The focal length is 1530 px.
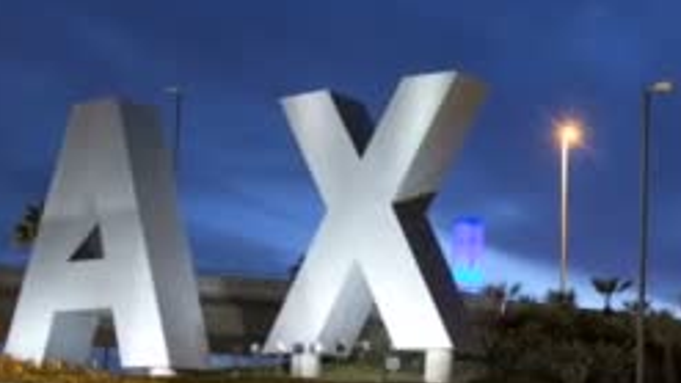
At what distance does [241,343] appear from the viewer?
6650 cm

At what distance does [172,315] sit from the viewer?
39446 mm

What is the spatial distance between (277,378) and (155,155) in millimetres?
6718

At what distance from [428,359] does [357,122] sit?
7122 millimetres

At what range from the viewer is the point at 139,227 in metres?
39.7

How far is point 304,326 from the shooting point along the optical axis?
141 feet

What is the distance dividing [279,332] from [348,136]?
5.97 metres

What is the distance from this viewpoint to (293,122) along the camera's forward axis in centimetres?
4469

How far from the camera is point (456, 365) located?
46.9 metres

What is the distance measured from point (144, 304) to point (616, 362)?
69.7ft

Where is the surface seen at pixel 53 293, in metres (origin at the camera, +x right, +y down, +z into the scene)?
(-7.83, 2.80, 42.09)

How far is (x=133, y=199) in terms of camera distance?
3987cm

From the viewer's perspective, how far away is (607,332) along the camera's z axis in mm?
59954

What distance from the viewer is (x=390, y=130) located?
137 ft

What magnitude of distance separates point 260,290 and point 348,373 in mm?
16524

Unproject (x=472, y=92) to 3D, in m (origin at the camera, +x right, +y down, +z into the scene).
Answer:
(3.60, -2.69, 41.49)

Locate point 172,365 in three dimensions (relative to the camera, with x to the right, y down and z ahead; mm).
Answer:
(-4294, 4447, 39101)
